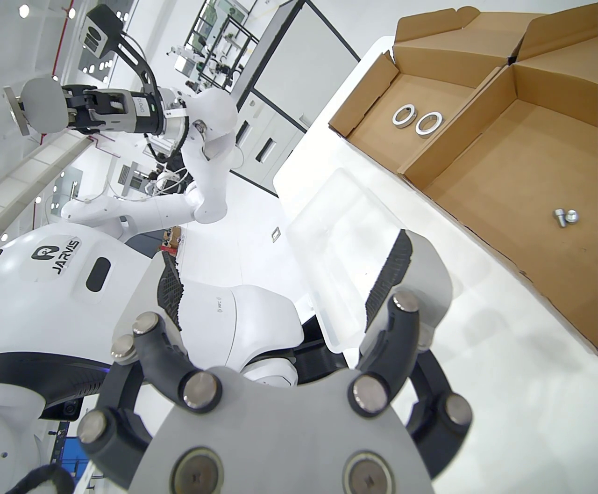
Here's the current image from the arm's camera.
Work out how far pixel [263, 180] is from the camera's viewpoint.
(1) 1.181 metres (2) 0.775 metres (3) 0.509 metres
1
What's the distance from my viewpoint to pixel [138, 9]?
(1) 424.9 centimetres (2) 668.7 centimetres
1
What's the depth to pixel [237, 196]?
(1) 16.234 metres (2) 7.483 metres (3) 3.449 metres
3
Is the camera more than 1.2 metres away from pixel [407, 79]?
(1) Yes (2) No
2
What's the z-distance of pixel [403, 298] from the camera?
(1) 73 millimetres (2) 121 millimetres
1
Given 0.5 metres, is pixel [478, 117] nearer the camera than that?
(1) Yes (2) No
1
